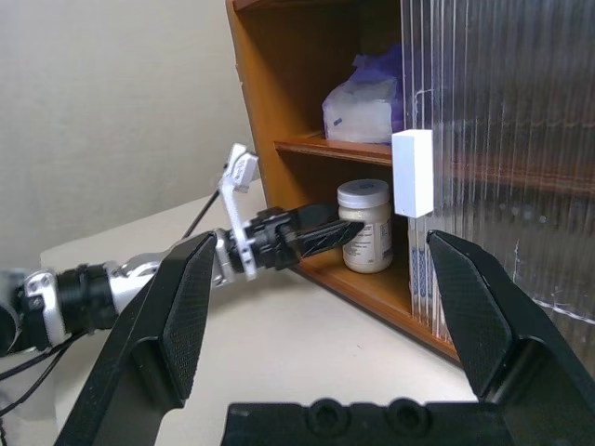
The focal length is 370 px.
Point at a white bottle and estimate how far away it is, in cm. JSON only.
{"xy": [363, 199], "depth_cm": 35.6}
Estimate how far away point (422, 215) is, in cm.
25.2
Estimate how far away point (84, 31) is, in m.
0.824
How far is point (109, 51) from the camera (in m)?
0.855
